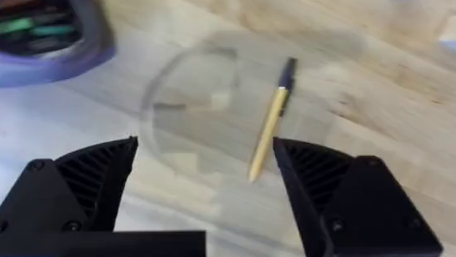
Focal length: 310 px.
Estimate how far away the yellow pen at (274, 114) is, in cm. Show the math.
Real size ≈ 14.8 cm
Edges: (252, 181), (294, 58)
Size in the image = √((294 − 252)² + (181 − 58)²) = 130 px
Distance from the camera = focal length × real size / size in the image = 310 × 14.8 / 130 = 35.3 cm
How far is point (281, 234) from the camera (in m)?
0.377
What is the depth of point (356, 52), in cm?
33.0
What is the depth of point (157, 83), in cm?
33.7
